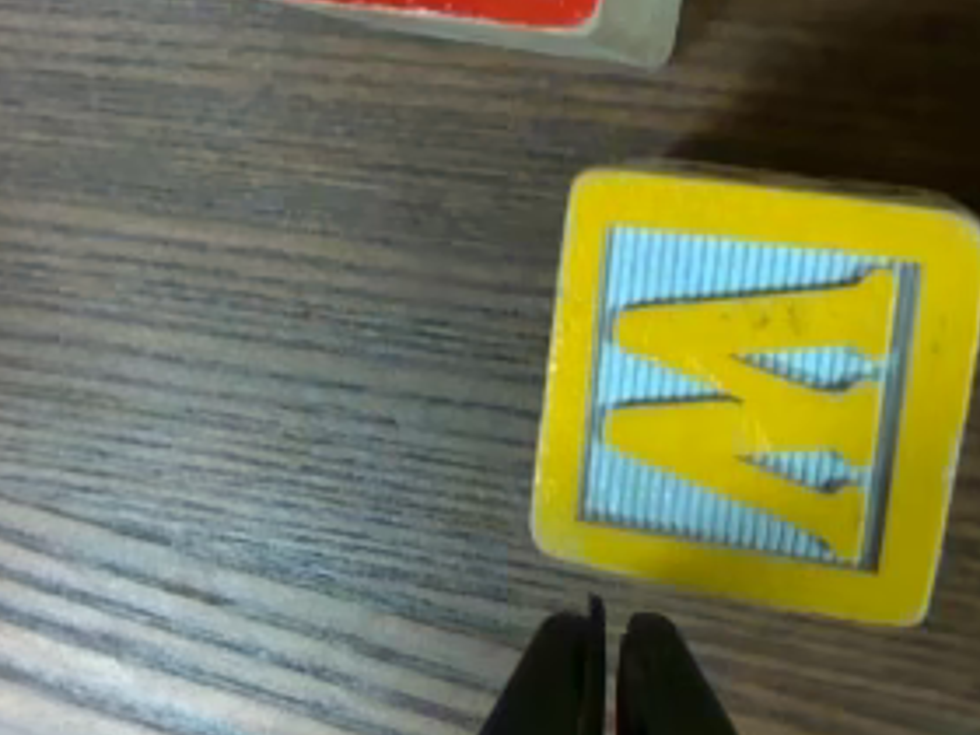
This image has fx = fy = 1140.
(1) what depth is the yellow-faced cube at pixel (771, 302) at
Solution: 7.9 centimeters.
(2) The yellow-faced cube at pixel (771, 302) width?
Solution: 2.9 centimeters.
